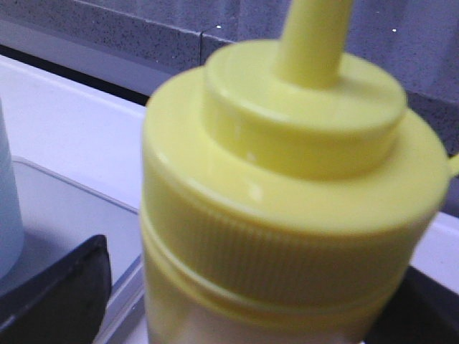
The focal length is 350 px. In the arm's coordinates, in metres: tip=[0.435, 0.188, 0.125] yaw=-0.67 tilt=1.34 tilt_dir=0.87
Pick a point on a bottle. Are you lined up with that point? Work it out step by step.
Bottle: pixel (295, 178)
Spot straight below the gripper: (236, 260)
Gap right in the image ≈ 0.004 m
Gap up in the image ≈ -0.034 m (measured parallel to the ground, though from here the point appears above the landing spot)
Image right, in the arm's axes = (cos(yaw), sin(yaw)) = (cos(-0.67), sin(-0.67)) = (0.784, -0.621)
Image up, in the arm's axes = (-sin(yaw), cos(yaw)) = (0.621, 0.784)
Move = gap right × image right + gap up × image up = 0.004 × (0.784, -0.621) + (-0.034) × (0.621, 0.784) = (-0.018, -0.029) m
Goal = tip + move = (0.435, 0.188) + (-0.018, -0.029) = (0.417, 0.159) m
Length of the move = √((-0.018)² + (-0.029)²) = 0.034 m
Lined up (within 0.02 m)? 0.034 ≥ 0.02, so no
